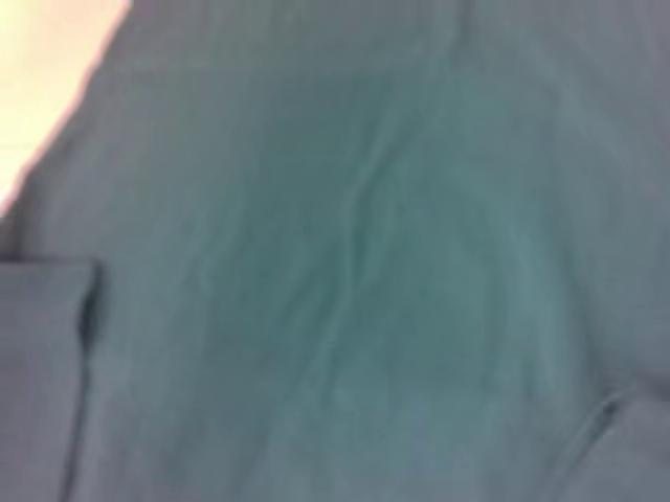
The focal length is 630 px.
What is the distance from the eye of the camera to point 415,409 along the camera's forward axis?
0.289 m

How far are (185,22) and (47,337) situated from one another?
0.842 feet

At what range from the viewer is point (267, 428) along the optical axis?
30.8 cm

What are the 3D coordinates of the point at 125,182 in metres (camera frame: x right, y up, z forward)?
(-0.144, 0.047, 0.425)

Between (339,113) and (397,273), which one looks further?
(339,113)

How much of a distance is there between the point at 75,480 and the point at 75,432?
26 millimetres

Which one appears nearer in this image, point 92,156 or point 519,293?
point 519,293

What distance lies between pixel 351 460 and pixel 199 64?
305mm

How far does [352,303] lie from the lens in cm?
32.5

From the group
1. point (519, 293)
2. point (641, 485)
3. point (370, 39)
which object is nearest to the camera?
point (641, 485)

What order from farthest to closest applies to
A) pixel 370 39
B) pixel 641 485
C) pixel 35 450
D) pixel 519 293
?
pixel 370 39
pixel 35 450
pixel 519 293
pixel 641 485

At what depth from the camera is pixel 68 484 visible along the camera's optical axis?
1.080 ft

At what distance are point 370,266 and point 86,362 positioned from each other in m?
0.171

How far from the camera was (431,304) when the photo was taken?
12.22 inches

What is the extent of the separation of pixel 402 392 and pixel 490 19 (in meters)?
0.235

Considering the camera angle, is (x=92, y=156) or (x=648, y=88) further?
(x=92, y=156)

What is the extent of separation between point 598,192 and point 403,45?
0.160m

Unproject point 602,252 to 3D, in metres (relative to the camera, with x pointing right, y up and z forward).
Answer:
(0.121, 0.000, 0.295)

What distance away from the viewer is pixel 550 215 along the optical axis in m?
0.313

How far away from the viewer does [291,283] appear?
343mm

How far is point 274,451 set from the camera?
0.991 feet

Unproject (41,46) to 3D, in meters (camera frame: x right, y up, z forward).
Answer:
(-0.253, 0.174, 0.540)

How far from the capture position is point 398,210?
13.52 inches
